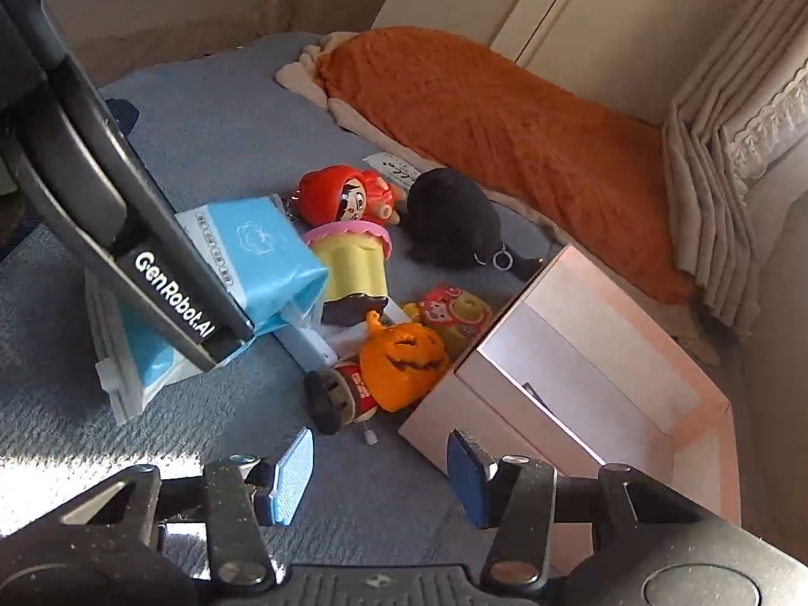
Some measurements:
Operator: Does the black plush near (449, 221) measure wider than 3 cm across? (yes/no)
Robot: yes
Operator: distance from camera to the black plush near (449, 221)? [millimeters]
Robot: 348 mm
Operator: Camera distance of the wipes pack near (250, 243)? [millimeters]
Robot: 192 mm
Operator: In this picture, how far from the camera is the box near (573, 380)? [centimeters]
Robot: 32.8 cm
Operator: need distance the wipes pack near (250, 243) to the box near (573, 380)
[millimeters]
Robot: 256 mm
